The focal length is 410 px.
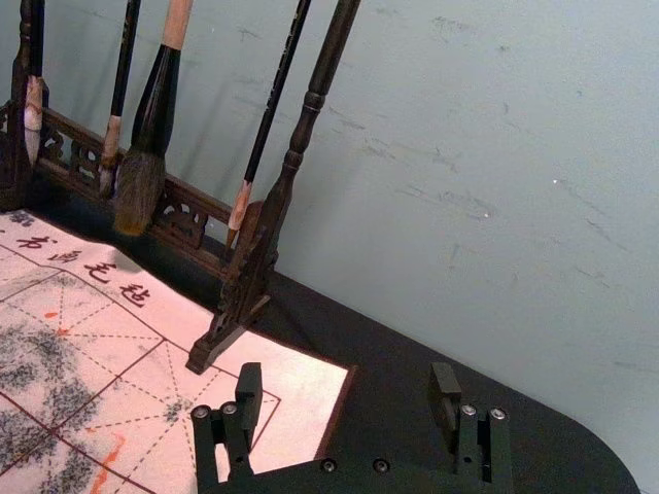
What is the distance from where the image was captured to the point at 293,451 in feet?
0.869

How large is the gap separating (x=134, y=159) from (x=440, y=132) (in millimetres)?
256

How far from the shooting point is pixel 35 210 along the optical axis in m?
0.392

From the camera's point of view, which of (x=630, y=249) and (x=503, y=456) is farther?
(x=630, y=249)

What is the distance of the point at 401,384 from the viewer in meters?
0.360

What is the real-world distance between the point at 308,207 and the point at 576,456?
34.1cm

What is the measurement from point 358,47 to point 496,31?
0.116 meters

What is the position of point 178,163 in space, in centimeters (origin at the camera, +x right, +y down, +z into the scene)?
(-16.4, -9.3, 44.8)

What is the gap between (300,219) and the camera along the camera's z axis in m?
0.429

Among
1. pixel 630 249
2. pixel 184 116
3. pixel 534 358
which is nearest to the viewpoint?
pixel 630 249

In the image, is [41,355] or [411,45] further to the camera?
[411,45]

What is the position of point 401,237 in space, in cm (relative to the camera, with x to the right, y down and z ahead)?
(7.4, -1.0, 40.5)

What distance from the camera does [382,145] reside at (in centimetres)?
38.4

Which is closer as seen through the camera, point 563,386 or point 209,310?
point 209,310

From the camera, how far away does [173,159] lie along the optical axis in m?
0.448

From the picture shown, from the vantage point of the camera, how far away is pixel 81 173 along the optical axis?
352 millimetres

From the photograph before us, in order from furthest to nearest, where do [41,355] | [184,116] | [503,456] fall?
[184,116], [41,355], [503,456]

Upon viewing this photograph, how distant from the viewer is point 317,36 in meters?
0.372

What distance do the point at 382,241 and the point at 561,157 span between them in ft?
0.572

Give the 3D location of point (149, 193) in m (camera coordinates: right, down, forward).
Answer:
(-0.133, -0.040, 0.303)

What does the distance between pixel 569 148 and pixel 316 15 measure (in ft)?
0.823

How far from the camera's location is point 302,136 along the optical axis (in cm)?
26.2

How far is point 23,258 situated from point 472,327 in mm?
413
